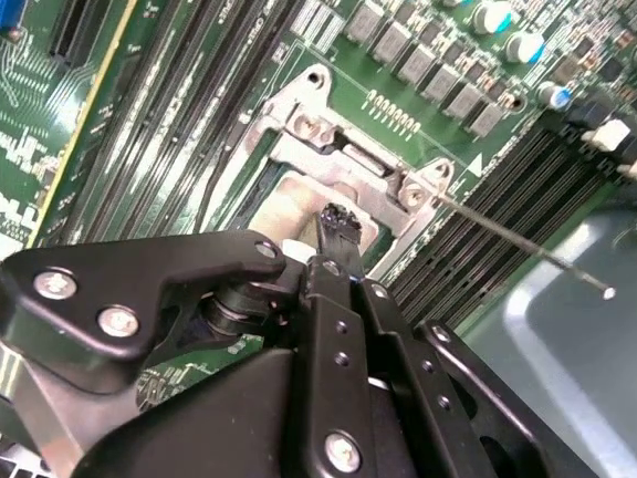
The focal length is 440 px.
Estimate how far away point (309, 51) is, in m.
0.14
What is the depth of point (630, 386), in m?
0.14
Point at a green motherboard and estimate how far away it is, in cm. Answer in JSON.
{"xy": [105, 121], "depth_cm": 13.3}
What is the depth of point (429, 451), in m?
0.07
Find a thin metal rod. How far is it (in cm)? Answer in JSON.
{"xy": [594, 281], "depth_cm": 16.3}
